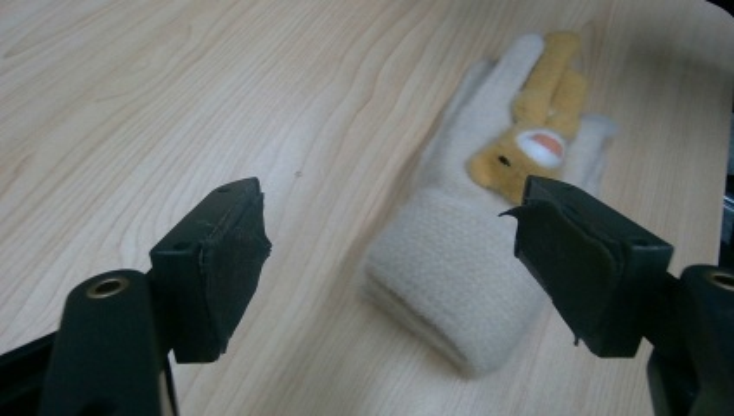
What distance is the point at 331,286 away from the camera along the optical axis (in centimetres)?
18.1

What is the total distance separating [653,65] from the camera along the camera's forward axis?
0.291m

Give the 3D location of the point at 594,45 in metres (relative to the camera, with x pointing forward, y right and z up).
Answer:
(0.291, 0.179, 0.126)

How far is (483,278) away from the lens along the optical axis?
150mm

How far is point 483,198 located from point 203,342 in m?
0.125

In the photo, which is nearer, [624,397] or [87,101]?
[624,397]

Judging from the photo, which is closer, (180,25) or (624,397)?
(624,397)

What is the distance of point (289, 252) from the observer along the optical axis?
185mm

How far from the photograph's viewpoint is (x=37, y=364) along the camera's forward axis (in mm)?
62

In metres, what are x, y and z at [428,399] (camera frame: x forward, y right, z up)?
(0.166, 0.028, -0.086)

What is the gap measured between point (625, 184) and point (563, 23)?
0.147m

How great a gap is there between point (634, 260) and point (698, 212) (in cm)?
23.1

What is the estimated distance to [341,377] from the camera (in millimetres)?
165

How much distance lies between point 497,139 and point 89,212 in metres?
0.200

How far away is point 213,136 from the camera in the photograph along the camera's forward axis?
20.9 centimetres

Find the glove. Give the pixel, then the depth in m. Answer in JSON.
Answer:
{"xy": [492, 215], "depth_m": 0.159}

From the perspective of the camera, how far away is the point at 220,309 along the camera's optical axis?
2.98 inches

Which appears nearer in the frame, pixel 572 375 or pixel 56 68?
pixel 572 375
